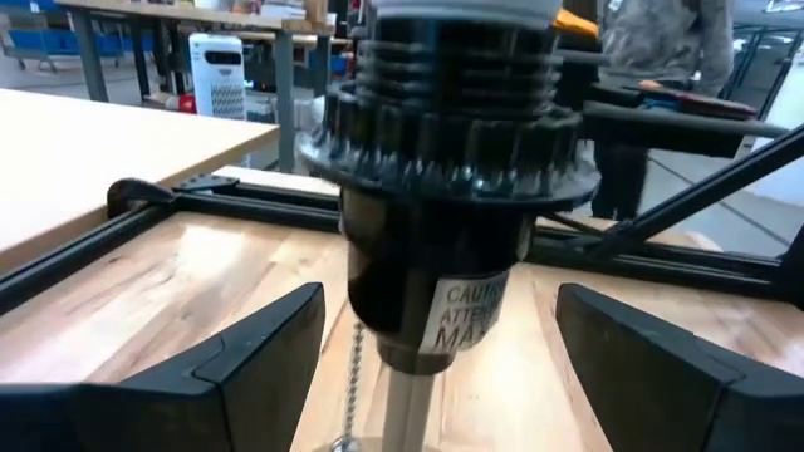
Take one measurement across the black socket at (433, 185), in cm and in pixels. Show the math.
Physical span ≈ 4.0 cm
Edges: (339, 207), (578, 153)
Span in pixels = √((578 − 339)² + (207 − 153)²) = 245 px
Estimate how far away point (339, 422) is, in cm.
25.5
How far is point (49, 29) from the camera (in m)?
4.176
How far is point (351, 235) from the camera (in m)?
0.073
